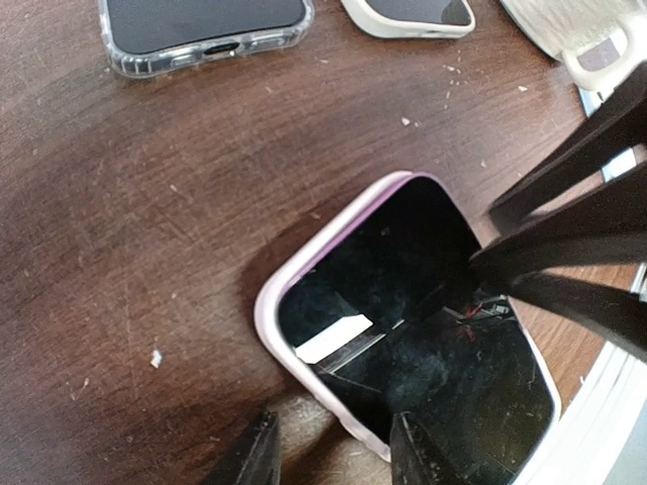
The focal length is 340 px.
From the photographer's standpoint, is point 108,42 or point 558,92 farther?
point 558,92

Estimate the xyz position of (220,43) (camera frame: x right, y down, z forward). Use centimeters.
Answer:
(-3.6, -6.7, 9.1)

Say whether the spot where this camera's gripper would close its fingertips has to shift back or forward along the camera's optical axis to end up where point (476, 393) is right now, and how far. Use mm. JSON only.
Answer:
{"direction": "forward", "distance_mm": 20}

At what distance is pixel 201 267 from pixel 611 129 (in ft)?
0.39

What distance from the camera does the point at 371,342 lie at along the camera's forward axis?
3.87 inches

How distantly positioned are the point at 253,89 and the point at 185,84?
2.3 centimetres

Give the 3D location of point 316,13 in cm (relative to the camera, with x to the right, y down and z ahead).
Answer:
(-0.6, -9.8, 11.6)

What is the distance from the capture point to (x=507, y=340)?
0.12 metres

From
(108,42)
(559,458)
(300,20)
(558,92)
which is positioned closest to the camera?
(108,42)

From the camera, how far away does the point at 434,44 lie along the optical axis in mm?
140

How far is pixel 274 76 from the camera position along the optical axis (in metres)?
0.11

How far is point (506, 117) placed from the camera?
0.506 feet

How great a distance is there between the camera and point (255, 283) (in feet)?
0.32

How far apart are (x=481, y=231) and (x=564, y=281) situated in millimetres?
53

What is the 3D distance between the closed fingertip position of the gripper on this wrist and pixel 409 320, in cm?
4.1

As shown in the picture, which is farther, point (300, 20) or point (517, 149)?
point (517, 149)

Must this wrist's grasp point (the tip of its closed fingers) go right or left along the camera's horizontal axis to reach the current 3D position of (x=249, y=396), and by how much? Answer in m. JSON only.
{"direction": "left", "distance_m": 0.026}

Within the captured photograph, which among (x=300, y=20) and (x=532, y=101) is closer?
(x=300, y=20)

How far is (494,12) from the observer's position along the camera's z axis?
0.17 metres

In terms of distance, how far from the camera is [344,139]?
11.5cm

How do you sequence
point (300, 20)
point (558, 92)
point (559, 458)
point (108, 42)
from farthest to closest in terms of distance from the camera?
point (558, 92)
point (559, 458)
point (300, 20)
point (108, 42)

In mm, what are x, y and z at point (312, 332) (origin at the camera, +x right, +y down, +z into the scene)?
(-5, 22, 92)

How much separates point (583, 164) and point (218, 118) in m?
0.11

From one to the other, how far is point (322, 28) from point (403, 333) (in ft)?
0.39

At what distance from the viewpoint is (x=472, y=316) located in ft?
0.37

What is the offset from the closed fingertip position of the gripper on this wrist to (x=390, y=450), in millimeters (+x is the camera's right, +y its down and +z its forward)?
(18, 11, 4)
